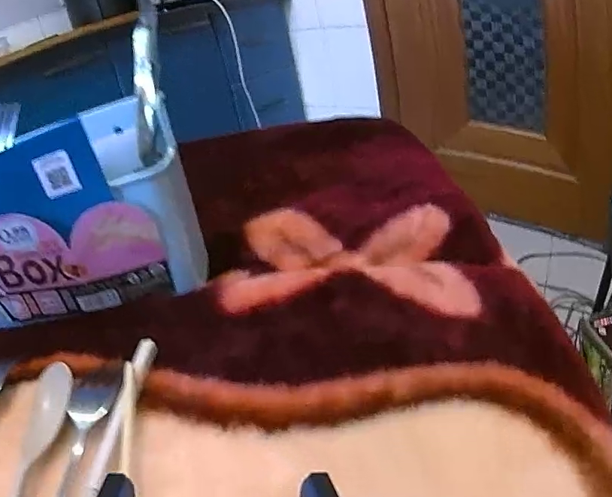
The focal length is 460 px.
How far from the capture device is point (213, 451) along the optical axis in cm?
16.9

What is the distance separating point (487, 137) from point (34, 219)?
145.3cm

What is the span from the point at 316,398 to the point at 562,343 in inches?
5.01

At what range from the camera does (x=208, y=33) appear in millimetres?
1206

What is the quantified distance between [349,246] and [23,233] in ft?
0.683

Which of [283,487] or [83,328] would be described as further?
[83,328]

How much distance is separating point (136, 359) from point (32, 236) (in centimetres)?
9.8

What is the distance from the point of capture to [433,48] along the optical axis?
4.450 ft

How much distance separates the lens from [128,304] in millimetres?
267

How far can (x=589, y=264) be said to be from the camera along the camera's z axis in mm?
1287

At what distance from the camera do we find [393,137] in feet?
1.550

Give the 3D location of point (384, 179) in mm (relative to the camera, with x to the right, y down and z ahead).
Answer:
(65, -58, 374)

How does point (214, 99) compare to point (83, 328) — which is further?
point (214, 99)

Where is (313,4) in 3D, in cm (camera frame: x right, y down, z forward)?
(6.8, -85.9, 145.6)

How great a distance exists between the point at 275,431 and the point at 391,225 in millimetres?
185

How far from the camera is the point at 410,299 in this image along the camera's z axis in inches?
9.35

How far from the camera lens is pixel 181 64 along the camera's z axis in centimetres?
114.0

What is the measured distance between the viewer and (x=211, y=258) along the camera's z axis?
32.5 cm

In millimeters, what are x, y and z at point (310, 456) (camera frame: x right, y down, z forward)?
(4, 78, 164)

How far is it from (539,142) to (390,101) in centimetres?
51.0

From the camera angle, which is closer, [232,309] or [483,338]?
[483,338]

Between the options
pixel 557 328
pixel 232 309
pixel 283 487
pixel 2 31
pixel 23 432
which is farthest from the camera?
pixel 2 31

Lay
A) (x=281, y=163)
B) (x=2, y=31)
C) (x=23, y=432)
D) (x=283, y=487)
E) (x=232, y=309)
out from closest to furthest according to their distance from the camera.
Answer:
1. (x=283, y=487)
2. (x=23, y=432)
3. (x=232, y=309)
4. (x=281, y=163)
5. (x=2, y=31)
